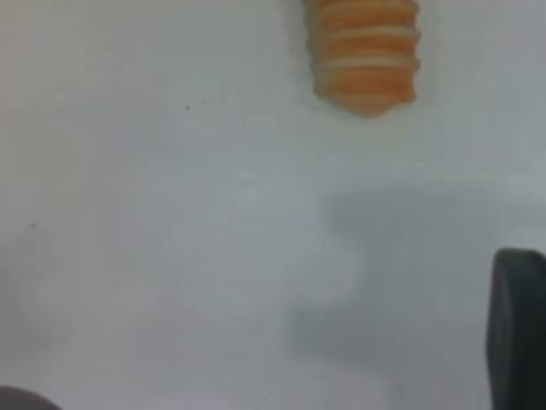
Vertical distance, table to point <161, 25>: 0.000 metres
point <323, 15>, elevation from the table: 0.035 metres
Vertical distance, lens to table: 0.424 metres
